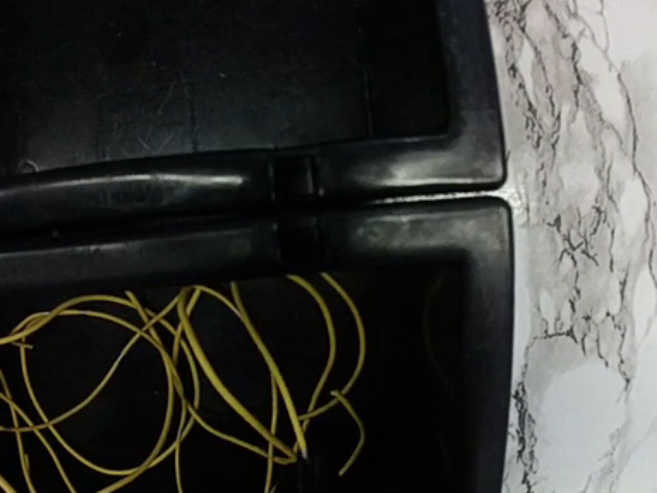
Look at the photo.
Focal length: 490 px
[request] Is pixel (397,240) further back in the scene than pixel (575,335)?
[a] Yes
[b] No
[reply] b
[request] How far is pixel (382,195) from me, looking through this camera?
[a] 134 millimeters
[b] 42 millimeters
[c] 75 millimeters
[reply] c
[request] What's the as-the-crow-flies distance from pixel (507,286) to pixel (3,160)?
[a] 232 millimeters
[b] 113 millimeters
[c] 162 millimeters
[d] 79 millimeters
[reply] c
